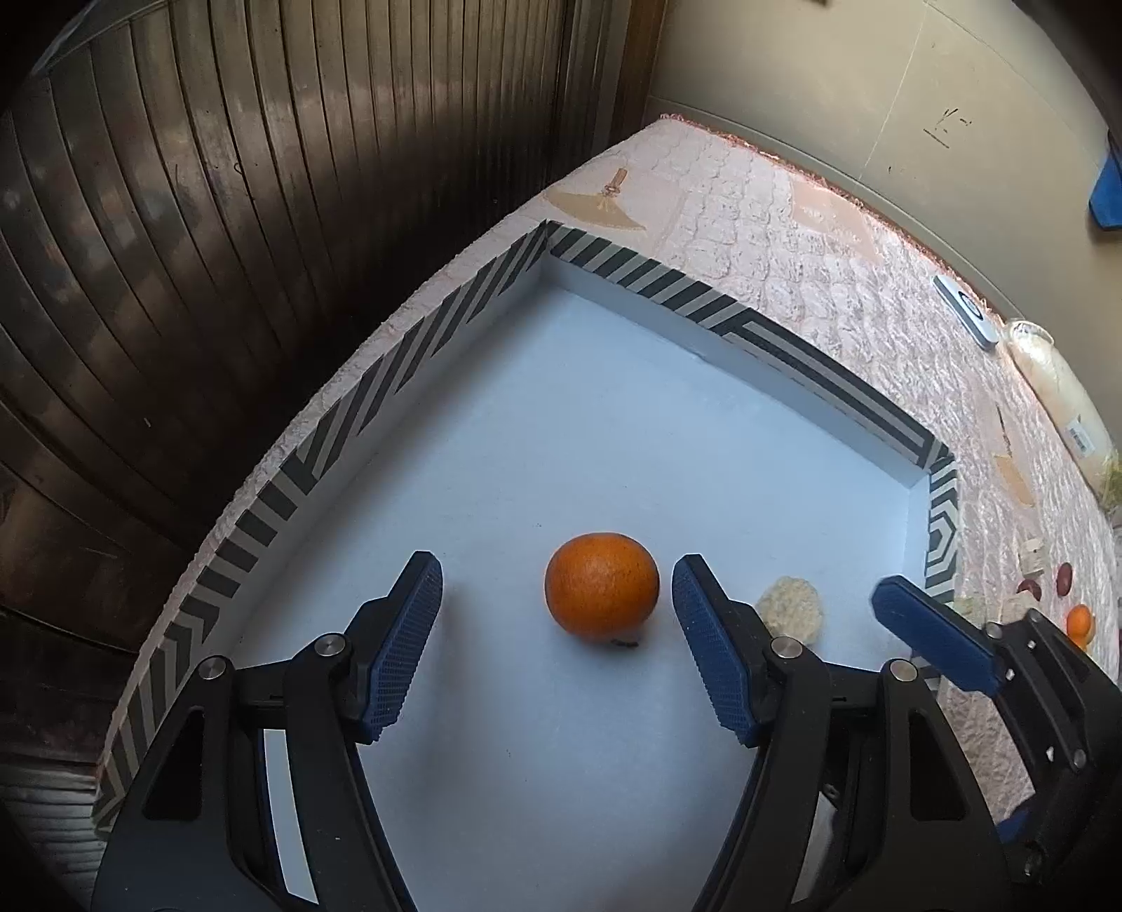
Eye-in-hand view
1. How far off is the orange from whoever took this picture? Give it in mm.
110 mm
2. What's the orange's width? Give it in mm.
33 mm
